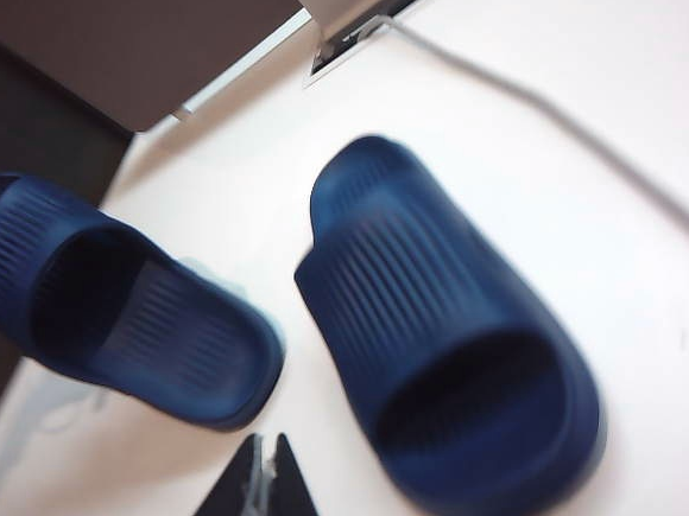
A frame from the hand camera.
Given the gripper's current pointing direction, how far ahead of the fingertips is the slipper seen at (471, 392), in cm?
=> 11.0 cm
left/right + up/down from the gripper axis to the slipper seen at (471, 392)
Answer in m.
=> right 0.076 m and down 0.109 m
